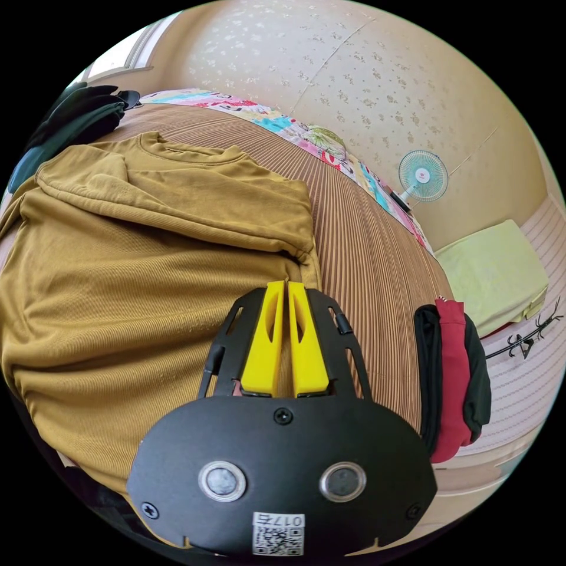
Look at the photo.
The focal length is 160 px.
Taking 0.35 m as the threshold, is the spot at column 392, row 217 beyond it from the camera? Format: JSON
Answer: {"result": true}
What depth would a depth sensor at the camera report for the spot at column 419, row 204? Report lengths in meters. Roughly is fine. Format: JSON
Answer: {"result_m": 1.40}
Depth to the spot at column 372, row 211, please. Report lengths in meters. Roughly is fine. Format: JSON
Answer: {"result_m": 0.58}
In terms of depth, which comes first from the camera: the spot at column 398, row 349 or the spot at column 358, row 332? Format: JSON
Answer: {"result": "spot at column 358, row 332"}
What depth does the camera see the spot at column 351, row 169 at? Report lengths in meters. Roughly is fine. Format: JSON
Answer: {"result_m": 0.86}
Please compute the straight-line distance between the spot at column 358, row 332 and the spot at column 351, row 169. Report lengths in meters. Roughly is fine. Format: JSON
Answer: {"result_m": 1.10}
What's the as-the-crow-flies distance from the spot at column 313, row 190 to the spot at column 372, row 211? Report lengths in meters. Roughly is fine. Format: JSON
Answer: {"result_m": 0.34}
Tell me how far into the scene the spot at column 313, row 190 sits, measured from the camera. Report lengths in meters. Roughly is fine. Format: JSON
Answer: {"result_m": 0.40}
